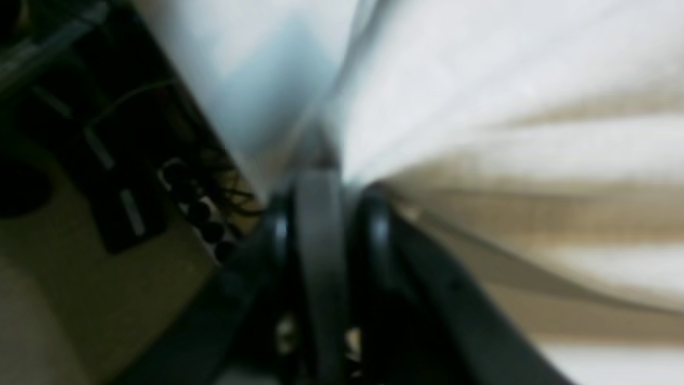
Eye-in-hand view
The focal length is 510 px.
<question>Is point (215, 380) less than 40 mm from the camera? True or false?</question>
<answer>false</answer>
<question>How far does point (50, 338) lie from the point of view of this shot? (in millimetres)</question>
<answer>1119</answer>
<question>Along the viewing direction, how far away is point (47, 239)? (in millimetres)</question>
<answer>1170</answer>
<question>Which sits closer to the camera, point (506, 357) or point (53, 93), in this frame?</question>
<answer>point (506, 357)</answer>
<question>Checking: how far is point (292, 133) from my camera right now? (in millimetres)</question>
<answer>188</answer>
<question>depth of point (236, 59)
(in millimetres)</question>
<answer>196</answer>
